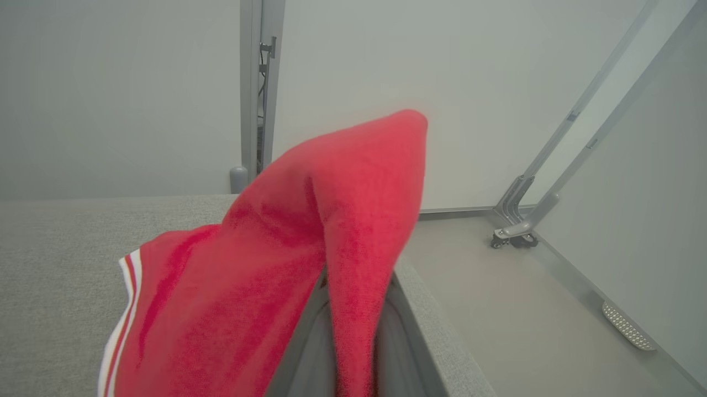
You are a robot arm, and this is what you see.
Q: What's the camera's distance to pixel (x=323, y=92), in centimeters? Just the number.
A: 56.6
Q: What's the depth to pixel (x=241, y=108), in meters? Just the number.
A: 0.528
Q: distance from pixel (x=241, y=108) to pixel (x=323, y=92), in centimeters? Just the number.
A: 16.6
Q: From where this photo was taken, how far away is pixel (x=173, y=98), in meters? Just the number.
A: 0.472
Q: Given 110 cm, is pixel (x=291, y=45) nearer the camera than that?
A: Yes.
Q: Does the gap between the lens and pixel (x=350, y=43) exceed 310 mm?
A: Yes.
